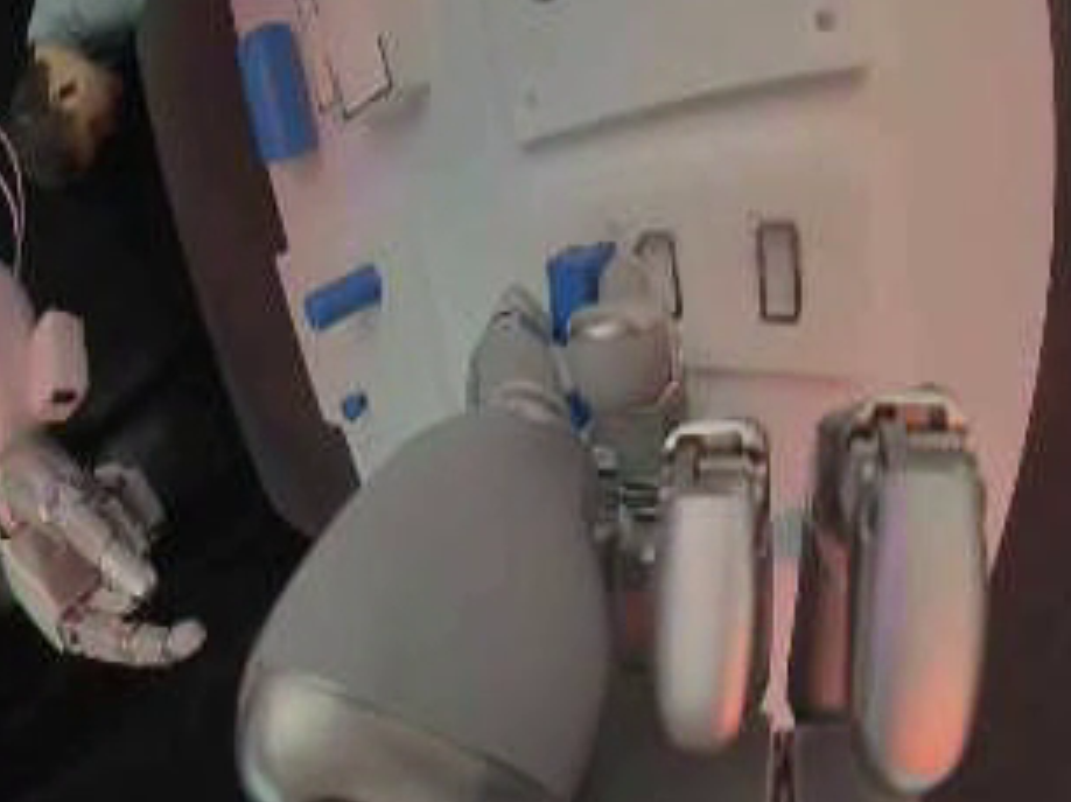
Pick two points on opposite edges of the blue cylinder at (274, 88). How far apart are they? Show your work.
Real size: about 5.8 cm
Endpoints: (259, 25), (291, 154)
Size in pixels = sqrt((291 - 259)^2 + (154 - 25)^2) = 133 px
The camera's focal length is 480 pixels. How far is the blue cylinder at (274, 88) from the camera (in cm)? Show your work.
Depth = focal length * real size / size in pixels = 480 * 5.8 / 133 = 20.9 cm
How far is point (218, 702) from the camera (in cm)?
74.5
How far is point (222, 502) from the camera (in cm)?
88.4
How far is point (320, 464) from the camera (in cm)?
36.9
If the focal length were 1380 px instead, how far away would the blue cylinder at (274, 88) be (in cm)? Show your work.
Depth = focal length * real size / size in pixels = 1380 * 5.8 / 133 = 60.2 cm
